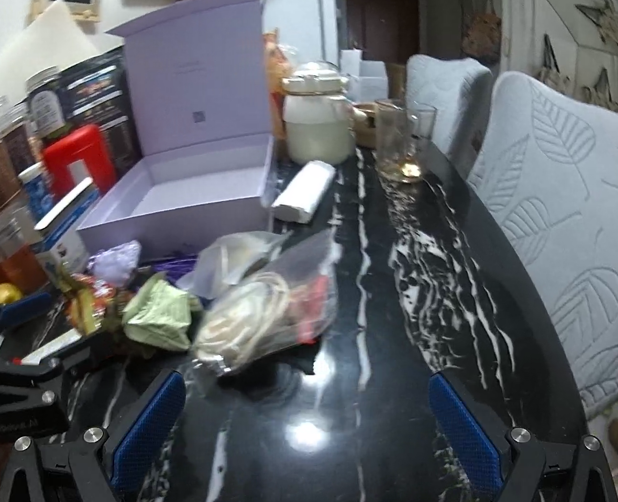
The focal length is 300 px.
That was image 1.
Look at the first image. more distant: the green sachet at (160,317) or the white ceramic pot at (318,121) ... The white ceramic pot.
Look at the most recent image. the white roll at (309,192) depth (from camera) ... 340 mm.
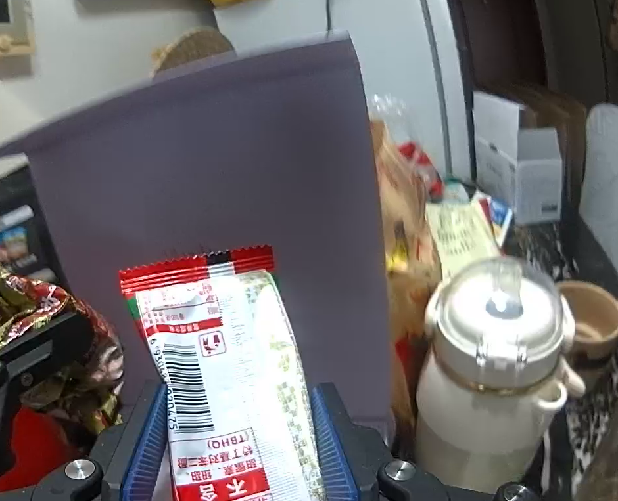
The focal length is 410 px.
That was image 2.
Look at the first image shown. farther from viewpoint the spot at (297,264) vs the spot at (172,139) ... The spot at (172,139).
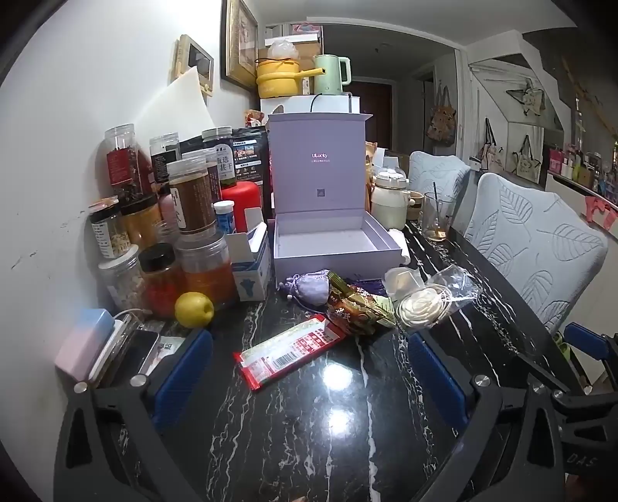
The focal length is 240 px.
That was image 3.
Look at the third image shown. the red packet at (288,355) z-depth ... 267 mm.
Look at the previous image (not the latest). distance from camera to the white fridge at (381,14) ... 725 mm.
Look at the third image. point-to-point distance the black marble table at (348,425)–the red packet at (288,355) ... 110 mm.
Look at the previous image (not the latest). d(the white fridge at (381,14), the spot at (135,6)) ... 495 mm.
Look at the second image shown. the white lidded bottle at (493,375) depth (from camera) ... 186 mm.
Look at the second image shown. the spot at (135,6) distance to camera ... 660 mm.
